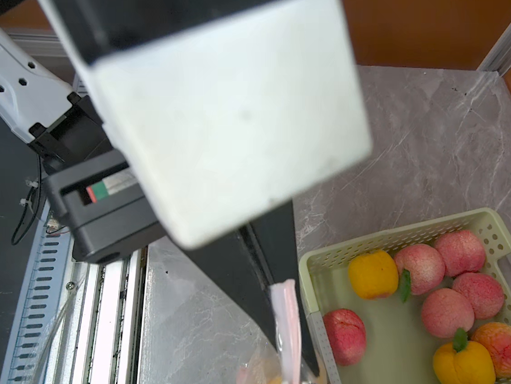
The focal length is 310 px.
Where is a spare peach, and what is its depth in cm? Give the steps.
Location: (447, 311)
Edges: (423, 323), (469, 302)
Span in the image = sqrt((469 - 423)^2 + (323 - 302)^2) = 51 px
Real span: about 6.2 cm
Distance = focal length * real span / span in the image = 310 * 6.2 / 51 = 37.7 cm
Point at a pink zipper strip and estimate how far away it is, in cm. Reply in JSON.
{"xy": [288, 310], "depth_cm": 10.7}
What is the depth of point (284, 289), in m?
0.109
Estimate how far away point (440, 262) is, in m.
0.401
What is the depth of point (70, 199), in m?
0.094
